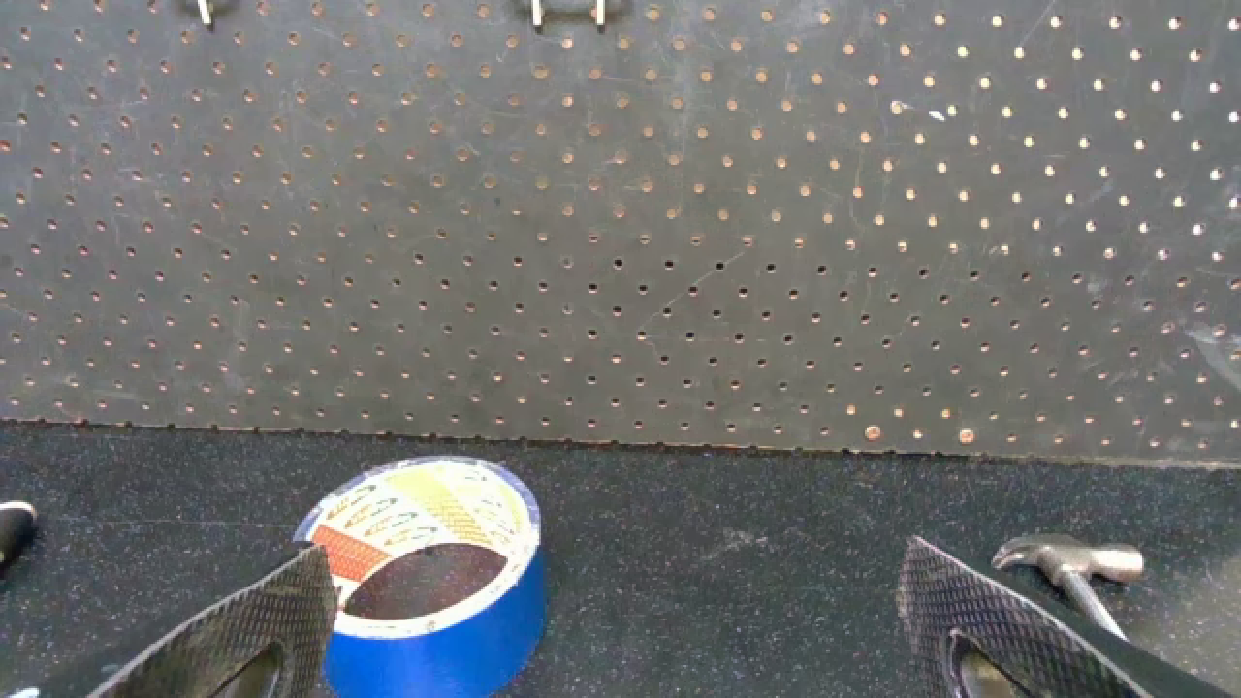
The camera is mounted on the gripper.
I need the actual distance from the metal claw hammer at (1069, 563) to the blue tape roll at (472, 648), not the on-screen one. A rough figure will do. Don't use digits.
Ten inches
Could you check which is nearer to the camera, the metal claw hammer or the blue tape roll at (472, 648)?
The blue tape roll
